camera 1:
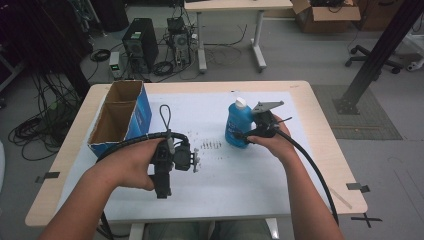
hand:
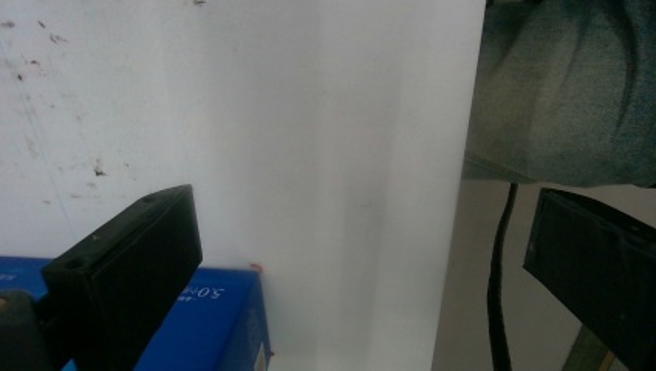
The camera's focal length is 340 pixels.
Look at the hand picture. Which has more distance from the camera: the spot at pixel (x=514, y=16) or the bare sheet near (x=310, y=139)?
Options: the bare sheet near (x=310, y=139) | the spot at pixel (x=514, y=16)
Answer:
the spot at pixel (x=514, y=16)
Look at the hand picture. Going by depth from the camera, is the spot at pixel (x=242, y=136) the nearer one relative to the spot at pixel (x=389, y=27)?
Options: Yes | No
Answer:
No
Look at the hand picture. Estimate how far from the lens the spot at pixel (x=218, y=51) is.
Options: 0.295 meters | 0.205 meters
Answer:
0.205 meters
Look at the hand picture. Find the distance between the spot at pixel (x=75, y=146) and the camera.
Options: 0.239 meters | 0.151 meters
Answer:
0.239 meters
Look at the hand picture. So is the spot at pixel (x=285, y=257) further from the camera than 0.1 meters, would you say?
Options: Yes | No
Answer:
Yes
